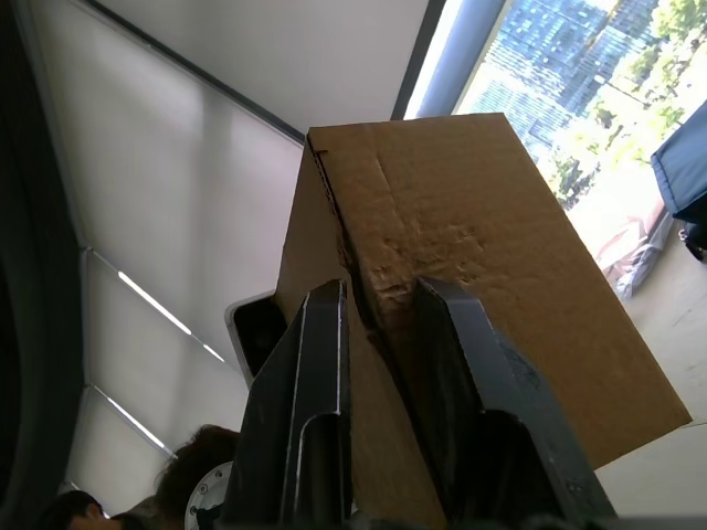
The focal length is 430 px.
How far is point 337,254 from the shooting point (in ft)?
0.365

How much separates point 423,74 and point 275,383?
3.080 feet

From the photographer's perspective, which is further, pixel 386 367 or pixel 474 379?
pixel 386 367

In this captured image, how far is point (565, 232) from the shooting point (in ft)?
0.407

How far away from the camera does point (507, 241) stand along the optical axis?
11.8cm

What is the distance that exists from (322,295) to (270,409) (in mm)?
31

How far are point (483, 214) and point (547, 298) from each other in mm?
28

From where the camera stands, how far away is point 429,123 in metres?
0.129

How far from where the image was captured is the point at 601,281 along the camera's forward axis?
0.119 m

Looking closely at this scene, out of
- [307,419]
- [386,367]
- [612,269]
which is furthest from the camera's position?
[612,269]

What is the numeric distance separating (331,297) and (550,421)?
46mm

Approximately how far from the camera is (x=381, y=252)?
0.350ft

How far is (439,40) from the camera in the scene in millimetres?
855

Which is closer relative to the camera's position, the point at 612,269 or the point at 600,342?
the point at 600,342

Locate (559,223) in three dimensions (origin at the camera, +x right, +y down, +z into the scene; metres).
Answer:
(0.059, -0.012, 0.125)

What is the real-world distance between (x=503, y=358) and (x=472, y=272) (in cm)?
4.2

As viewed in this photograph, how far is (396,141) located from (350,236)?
0.034m

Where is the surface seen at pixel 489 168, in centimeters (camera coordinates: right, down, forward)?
(4.0, -2.9, 12.7)

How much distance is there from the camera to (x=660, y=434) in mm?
99

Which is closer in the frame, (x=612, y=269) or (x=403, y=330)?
(x=403, y=330)

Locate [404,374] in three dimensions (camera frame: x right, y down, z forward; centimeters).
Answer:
(1.0, 2.3, 9.2)

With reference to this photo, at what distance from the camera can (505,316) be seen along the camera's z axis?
10.6cm

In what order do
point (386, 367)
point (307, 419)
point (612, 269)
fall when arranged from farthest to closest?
point (612, 269), point (386, 367), point (307, 419)
